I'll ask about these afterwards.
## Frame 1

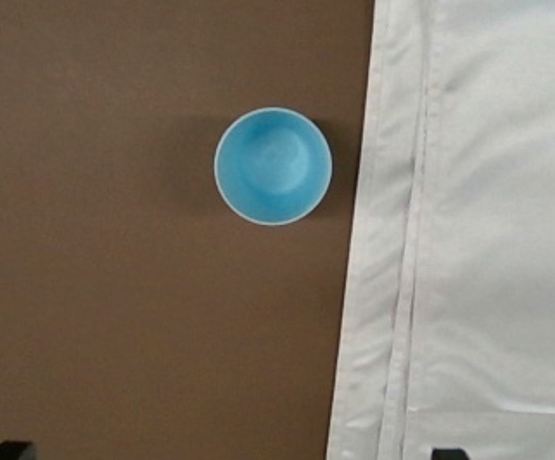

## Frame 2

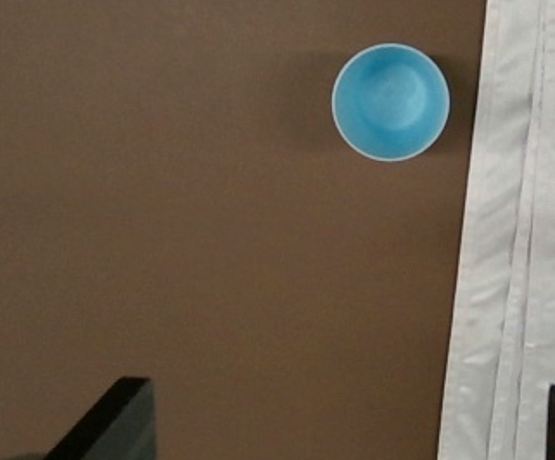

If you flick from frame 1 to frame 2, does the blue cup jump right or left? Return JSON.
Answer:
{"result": "right"}
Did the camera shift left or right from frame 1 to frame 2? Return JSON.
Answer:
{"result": "left"}
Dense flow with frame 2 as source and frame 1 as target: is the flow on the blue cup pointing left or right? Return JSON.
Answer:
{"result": "left"}
